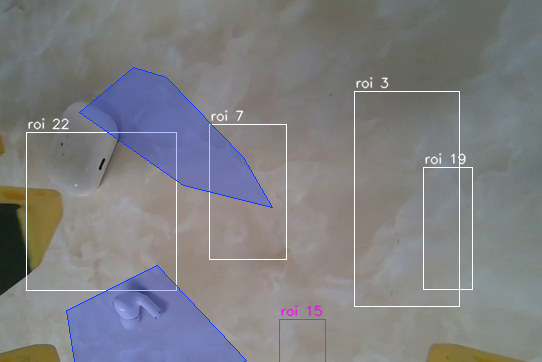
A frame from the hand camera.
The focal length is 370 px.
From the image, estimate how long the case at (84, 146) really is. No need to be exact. Approx. 6 cm
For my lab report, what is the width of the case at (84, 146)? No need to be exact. Approx. 4 cm
